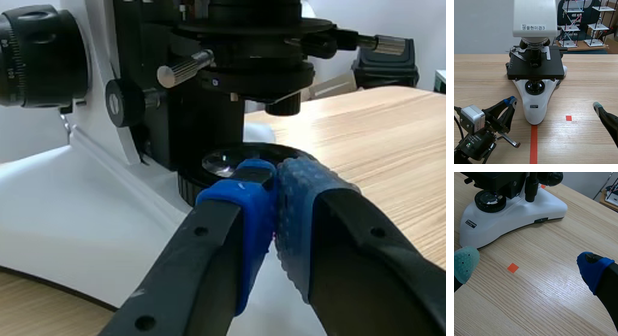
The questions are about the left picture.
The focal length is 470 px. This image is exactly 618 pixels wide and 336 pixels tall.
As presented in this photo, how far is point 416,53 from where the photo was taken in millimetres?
2033

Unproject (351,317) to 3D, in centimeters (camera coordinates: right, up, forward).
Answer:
(2.6, -3.0, 9.4)

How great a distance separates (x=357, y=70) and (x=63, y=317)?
1.934 meters

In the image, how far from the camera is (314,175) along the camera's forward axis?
0.387 feet

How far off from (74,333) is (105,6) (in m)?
0.160

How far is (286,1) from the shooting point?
17.2cm

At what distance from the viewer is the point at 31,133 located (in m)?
1.251

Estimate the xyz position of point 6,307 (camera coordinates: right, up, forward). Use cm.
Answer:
(-11.7, -7.6, 25.4)

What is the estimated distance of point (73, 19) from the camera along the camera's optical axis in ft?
0.833

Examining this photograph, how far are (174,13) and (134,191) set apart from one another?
0.085 metres

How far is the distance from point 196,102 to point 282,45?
64 millimetres

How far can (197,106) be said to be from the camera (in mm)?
226

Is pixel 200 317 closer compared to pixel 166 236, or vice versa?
pixel 200 317

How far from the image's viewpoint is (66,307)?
0.829 feet

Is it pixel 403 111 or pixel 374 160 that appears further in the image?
pixel 403 111

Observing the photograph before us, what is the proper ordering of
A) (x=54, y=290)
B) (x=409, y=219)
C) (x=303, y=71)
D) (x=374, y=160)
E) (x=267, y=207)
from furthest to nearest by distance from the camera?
(x=374, y=160) → (x=409, y=219) → (x=54, y=290) → (x=303, y=71) → (x=267, y=207)

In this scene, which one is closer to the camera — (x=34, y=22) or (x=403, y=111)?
(x=34, y=22)

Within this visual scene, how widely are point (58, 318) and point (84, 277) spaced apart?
0.031 meters

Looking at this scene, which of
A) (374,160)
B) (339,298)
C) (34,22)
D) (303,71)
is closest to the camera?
(339,298)

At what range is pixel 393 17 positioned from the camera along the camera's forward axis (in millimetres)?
1899

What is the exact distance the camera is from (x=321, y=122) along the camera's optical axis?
1.840 feet

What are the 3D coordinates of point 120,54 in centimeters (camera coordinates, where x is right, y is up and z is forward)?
(-5.0, 5.5, 23.5)

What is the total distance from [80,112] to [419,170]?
0.974 feet
